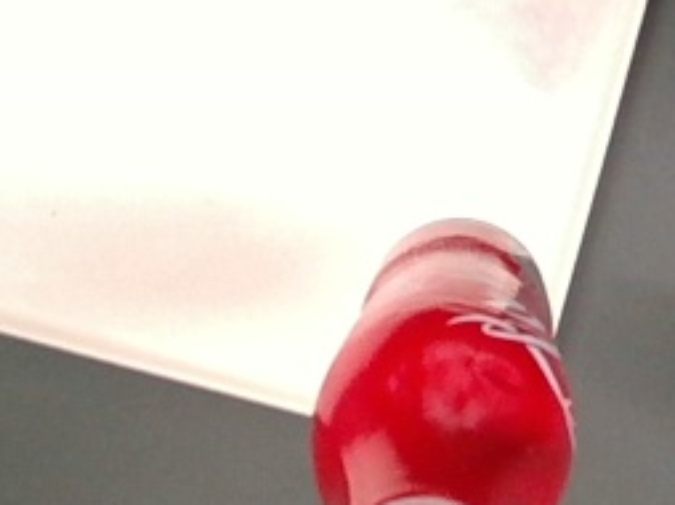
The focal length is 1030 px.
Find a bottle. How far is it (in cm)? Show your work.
Location: (445, 402)
Edge pixels: (319, 489), (561, 491)
Apparent span = √((561 − 319)² + (491 − 489)²) = 242 px
True span ≈ 4.3 cm
Distance from the camera = focal length × true span ÷ apparent span = 1030 × 4.3 ÷ 242 = 18.3 cm
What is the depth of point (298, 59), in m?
0.462
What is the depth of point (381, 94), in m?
0.463
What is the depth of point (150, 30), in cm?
46.3
